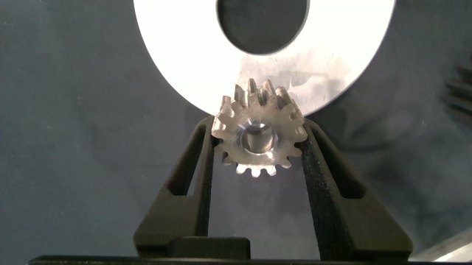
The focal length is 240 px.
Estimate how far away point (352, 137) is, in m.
0.170
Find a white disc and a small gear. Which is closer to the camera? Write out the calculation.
White disc: at (317, 66), depth ≈ 14.6 cm
Small gear: at (259, 120), depth ≈ 10.1 cm
Compare the depths: 10.1 < 14.6
Answer: small gear
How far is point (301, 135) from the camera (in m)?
0.104
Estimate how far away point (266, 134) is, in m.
0.111
